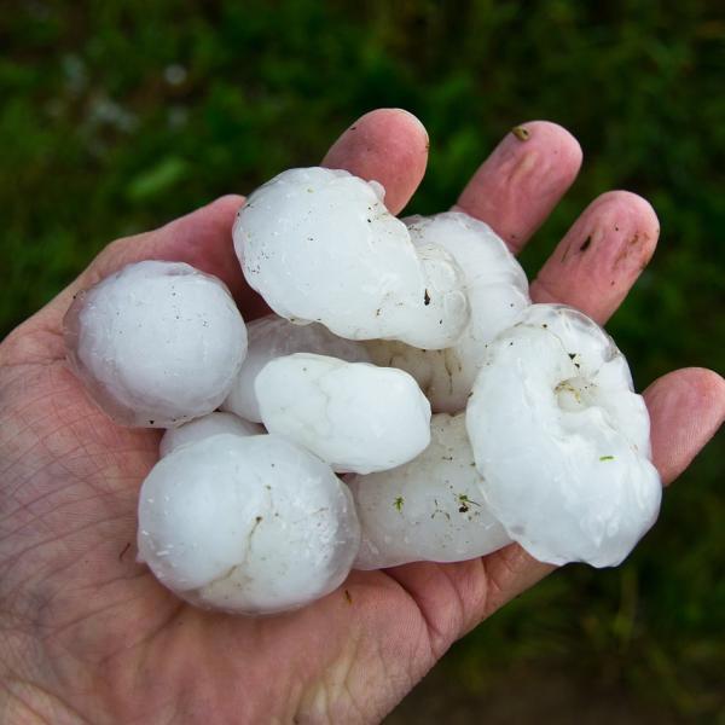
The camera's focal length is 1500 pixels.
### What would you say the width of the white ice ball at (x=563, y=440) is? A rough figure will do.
0.04 m

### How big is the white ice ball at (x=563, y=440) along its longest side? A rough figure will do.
0.06 m

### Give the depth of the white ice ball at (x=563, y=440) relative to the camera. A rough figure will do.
0.32 m

